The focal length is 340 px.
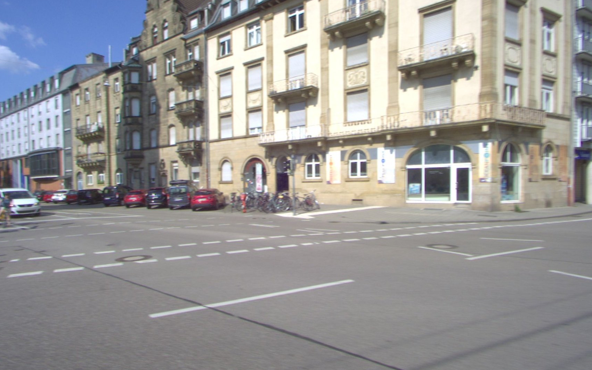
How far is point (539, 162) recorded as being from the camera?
2090 centimetres

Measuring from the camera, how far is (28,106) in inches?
2404

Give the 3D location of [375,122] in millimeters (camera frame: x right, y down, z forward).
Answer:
(5148, -3910, 22506)

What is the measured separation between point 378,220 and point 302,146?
35.8 ft

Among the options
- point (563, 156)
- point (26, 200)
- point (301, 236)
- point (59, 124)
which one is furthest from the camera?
point (59, 124)

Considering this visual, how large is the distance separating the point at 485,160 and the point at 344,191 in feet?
28.4

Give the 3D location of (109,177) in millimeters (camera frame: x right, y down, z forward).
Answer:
(-23672, -925, 42736)

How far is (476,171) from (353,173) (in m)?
10.7

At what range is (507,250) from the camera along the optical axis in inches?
328

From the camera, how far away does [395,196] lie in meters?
21.7

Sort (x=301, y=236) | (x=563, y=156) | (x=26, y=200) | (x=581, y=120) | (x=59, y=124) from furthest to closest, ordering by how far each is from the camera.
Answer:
(x=59, y=124)
(x=581, y=120)
(x=563, y=156)
(x=26, y=200)
(x=301, y=236)

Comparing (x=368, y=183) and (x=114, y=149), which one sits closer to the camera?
(x=368, y=183)

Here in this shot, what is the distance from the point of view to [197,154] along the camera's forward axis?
32024 millimetres

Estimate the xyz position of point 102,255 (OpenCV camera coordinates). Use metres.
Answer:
(-4.65, 1.62, 8.04)

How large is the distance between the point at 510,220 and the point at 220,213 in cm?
1579

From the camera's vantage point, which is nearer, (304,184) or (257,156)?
(304,184)

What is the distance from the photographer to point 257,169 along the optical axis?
2890 centimetres

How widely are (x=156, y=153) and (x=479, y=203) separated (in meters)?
31.5

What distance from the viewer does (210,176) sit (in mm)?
31981

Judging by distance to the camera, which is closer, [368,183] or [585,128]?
[368,183]

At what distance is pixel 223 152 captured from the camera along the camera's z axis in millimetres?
30901

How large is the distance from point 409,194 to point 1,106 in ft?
284

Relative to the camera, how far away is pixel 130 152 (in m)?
38.5
